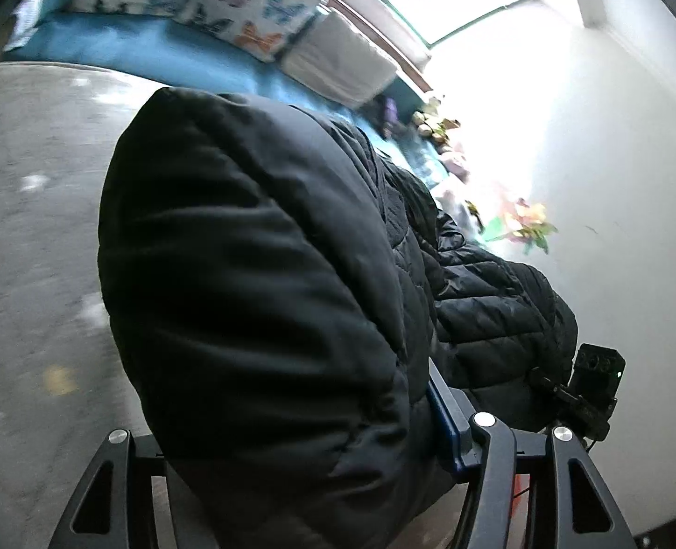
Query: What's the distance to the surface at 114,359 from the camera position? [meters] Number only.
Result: 0.145
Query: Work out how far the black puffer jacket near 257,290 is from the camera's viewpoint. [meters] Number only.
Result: 0.062
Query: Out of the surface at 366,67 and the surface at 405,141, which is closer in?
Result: surface at 366,67
